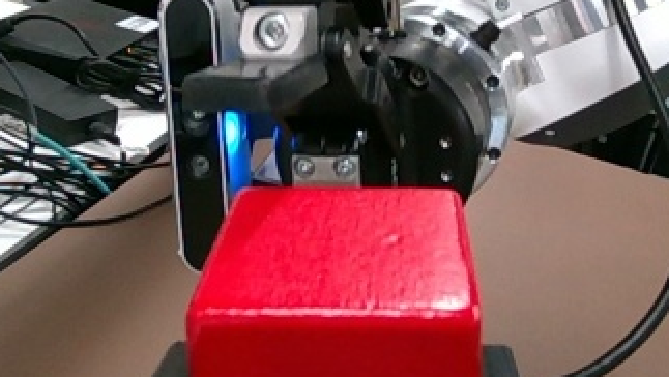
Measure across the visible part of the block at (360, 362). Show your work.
Actual size ≈ 4.9 cm
Endpoints: (189, 362), (481, 362)
Apparent size = 481 - 189 = 292 px
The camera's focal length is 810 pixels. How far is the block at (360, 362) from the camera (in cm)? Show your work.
Distance = focal length * actual size / apparent size = 810 * 4.9 / 292 = 13.6 cm
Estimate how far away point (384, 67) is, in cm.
28.7
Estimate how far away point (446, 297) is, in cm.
13.7
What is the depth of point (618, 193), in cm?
119.8
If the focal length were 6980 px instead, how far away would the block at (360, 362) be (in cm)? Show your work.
Distance = focal length * actual size / apparent size = 6980 * 4.9 / 292 = 117.1 cm
